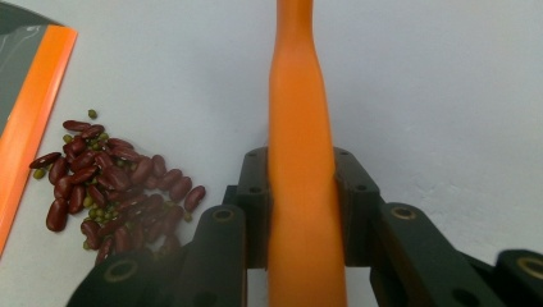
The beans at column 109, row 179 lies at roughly 0.142 m from the camera.
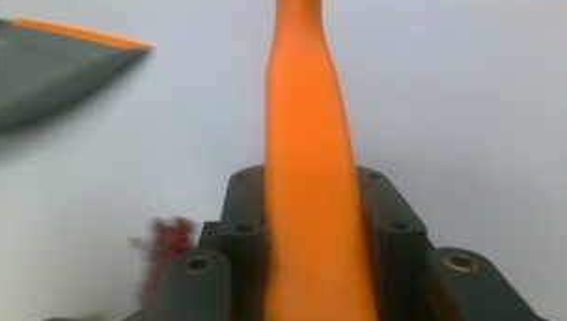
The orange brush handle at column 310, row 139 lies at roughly 0.095 m from the camera.
